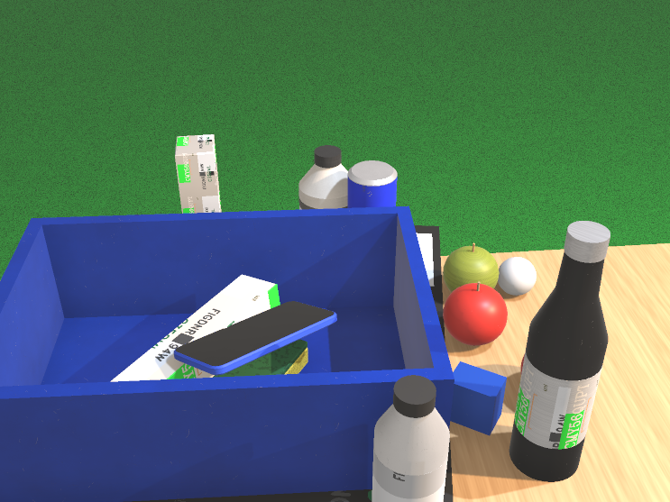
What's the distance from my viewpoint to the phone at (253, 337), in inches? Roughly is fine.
Roughly 28 inches.
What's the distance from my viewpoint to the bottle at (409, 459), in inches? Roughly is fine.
Roughly 22 inches.
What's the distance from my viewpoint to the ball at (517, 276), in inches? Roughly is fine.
Roughly 34 inches.
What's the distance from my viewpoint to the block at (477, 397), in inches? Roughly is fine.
Roughly 28 inches.
